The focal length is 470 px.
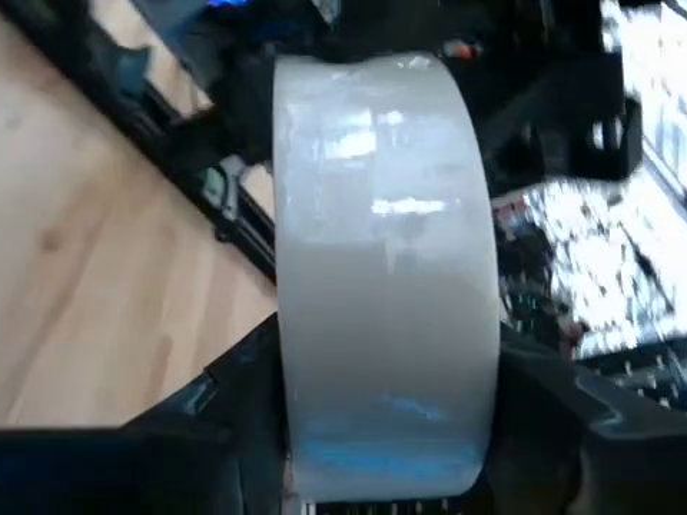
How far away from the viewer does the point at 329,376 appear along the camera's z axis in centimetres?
8.0

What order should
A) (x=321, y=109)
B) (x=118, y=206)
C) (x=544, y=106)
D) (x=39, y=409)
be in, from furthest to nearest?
(x=118, y=206), (x=39, y=409), (x=544, y=106), (x=321, y=109)

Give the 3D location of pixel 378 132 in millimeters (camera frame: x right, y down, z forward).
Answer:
(7, -24, 88)

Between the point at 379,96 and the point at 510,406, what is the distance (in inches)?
2.44

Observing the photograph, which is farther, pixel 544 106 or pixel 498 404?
pixel 544 106

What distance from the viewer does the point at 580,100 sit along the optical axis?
0.524ft

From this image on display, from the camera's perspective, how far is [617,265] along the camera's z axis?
3363 millimetres

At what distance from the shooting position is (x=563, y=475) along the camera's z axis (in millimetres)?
63

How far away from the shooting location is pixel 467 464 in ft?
0.291

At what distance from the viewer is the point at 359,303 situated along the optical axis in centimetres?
7.9

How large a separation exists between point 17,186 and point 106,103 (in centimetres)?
12.5

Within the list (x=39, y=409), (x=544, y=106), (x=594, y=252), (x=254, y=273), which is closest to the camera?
(x=544, y=106)

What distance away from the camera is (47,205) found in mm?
317

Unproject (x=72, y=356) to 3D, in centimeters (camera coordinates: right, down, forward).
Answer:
(-18.3, 6.7, 30.3)

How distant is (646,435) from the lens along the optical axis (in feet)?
0.162

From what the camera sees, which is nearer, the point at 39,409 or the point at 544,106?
the point at 544,106

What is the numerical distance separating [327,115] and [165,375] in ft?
1.118

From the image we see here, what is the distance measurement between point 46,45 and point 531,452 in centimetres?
43.4

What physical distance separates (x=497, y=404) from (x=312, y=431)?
3.3 centimetres

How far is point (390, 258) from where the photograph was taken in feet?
0.261

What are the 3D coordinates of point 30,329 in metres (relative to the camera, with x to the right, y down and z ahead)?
(-0.198, 0.046, 0.283)

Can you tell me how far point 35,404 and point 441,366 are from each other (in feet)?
0.947

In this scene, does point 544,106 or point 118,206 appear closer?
point 544,106
